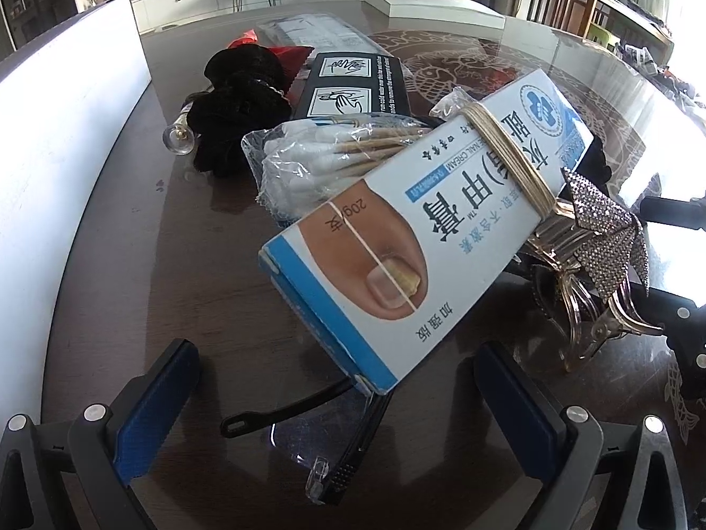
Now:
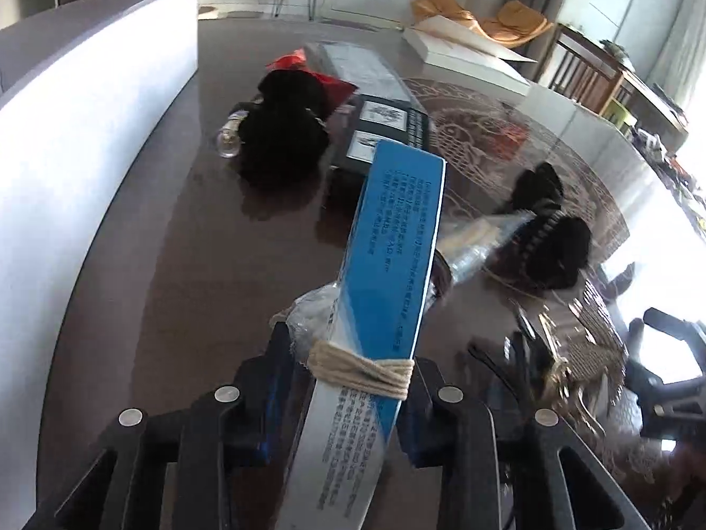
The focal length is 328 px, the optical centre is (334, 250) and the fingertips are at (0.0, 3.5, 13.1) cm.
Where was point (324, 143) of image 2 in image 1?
[286, 112]
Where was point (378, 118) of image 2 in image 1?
[339, 71]
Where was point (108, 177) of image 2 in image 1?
[68, 208]
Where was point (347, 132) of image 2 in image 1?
[307, 93]
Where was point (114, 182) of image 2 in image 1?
[76, 210]
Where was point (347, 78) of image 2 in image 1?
[303, 44]
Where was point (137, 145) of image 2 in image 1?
[96, 168]
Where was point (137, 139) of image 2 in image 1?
[94, 162]
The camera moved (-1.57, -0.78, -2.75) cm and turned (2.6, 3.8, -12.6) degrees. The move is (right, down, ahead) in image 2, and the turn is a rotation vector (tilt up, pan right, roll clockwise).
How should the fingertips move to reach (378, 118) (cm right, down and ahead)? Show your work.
In image 1: (339, 71)
Lens distortion: too large to triangulate
Depth ≈ 20.8 cm
Right of the camera ≈ 3.0 cm
Down from the camera ≈ -8.9 cm
From the fingertips = (right, down, depth) - fingertips = (3.0, -8.9, 20.8) - (0.0, 3.5, 13.1) = (3.0, -12.4, 7.7) cm
If I closed now, would that point be between the fingertips? no
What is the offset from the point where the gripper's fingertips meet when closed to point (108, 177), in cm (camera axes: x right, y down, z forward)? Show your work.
In image 1: (68, 208)
Lens distortion: too large to triangulate
Depth ≈ 15.9 cm
Right of the camera ≈ -13.6 cm
Down from the camera ≈ -4.4 cm
From the fingertips = (right, down, depth) - fingertips = (-13.6, -4.4, 15.9) - (0.0, 3.5, 13.1) = (-13.6, -7.9, 2.8) cm
If I closed now, would that point be between the fingertips? no
